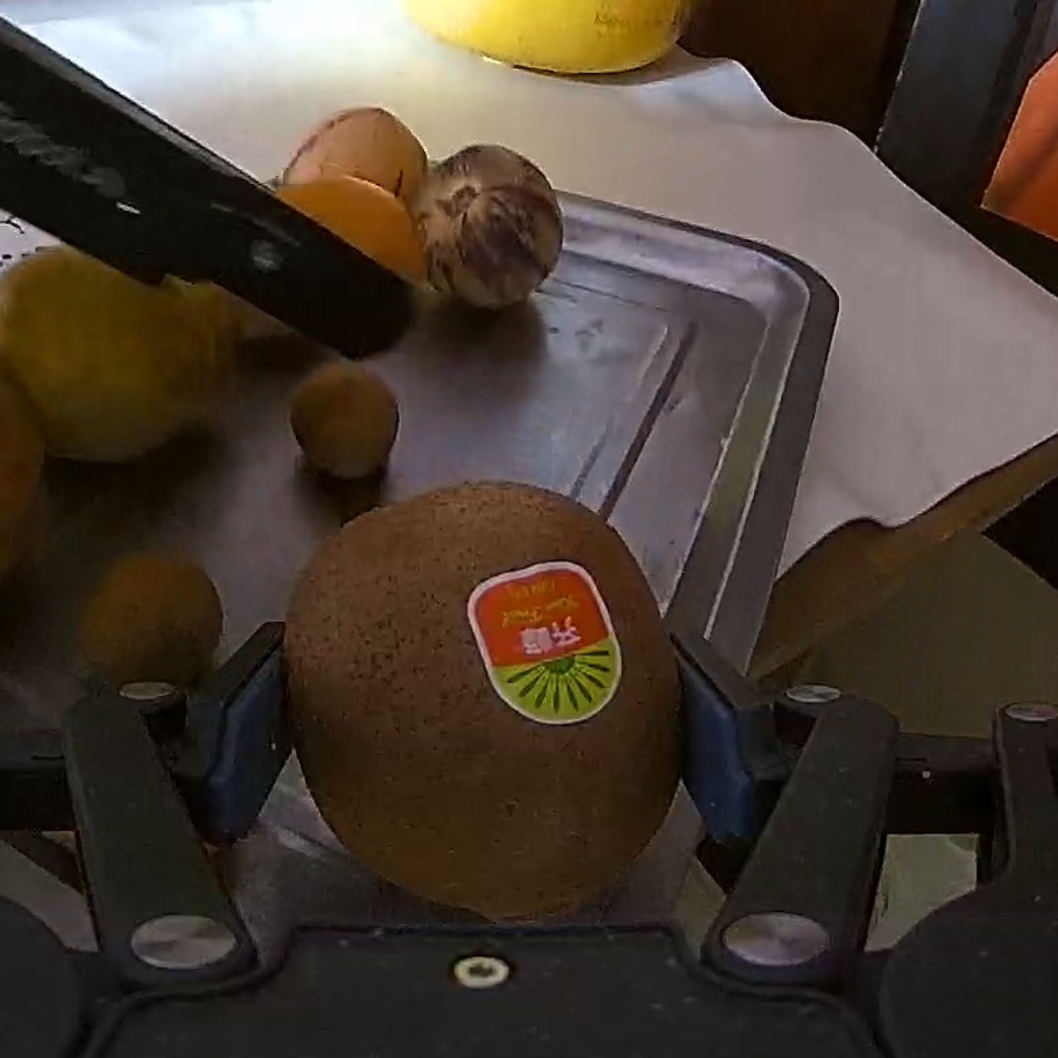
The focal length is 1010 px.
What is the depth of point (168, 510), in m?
0.230
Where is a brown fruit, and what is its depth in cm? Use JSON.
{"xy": [504, 814], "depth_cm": 10.5}
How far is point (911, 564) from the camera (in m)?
0.274
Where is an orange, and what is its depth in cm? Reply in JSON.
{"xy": [376, 216], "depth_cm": 20.2}
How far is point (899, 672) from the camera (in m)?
0.570
